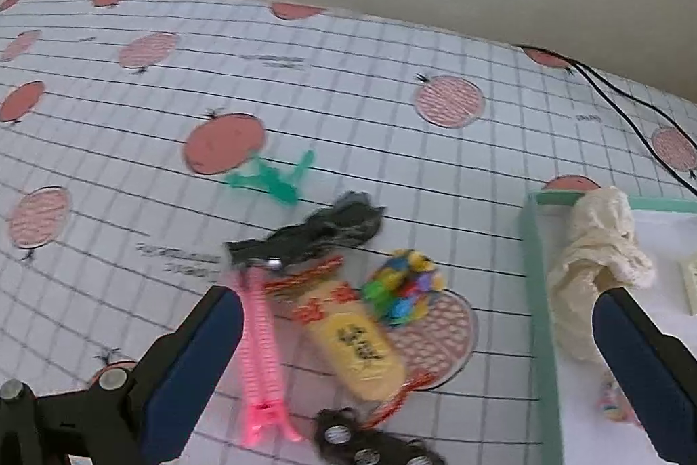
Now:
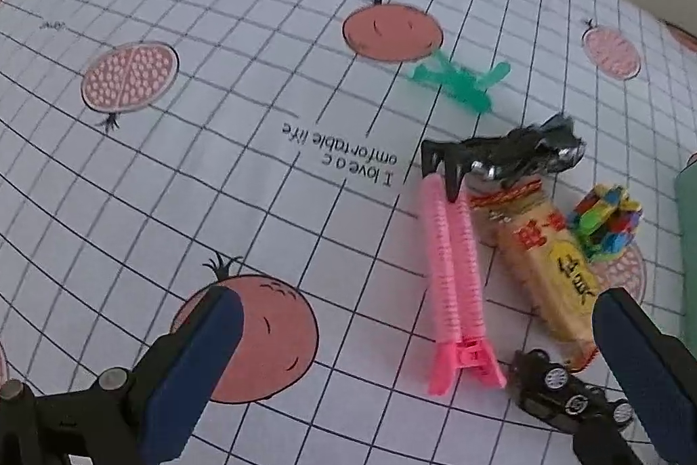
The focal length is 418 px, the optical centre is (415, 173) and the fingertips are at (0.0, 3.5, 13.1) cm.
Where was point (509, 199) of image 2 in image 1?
[304, 280]
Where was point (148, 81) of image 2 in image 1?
[50, 220]
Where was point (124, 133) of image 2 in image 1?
[39, 264]
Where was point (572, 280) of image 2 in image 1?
[354, 348]
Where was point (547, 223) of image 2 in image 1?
[330, 298]
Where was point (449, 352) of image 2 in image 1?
[249, 413]
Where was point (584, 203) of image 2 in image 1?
[377, 272]
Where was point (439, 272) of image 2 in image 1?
[242, 350]
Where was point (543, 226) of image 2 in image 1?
[325, 302]
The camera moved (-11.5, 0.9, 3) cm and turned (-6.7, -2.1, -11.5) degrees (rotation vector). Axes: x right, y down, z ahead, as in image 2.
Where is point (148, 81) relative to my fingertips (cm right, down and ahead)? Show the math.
Match in image 1: (50, 220)
Lens distortion: too large to triangulate
Depth by eye ≈ 21.5 cm
Right of the camera ≈ -16.5 cm
Down from the camera ≈ -5.6 cm
From the fingertips = (right, down, depth) − fingertips = (-16.5, -5.6, 21.5) − (0.0, 3.5, 13.1) = (-16.5, -9.1, 8.4) cm
Between the fingers? no
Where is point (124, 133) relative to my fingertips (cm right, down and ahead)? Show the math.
Match in image 1: (39, 264)
Lens distortion: too large to triangulate
Depth by eye ≈ 19.7 cm
Right of the camera ≈ -16.7 cm
Down from the camera ≈ -2.3 cm
From the fingertips = (right, down, depth) − fingertips = (-16.7, -2.3, 19.7) − (0.0, 3.5, 13.1) = (-16.7, -5.8, 6.6) cm
Between the fingers? no
